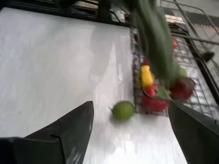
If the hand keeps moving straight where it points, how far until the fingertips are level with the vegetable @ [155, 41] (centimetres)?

Around 8.0 cm forward.

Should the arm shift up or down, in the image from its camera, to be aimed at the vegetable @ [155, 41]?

Up, in the image.

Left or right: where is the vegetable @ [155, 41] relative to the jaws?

For the vegetable @ [155, 41], it's right.

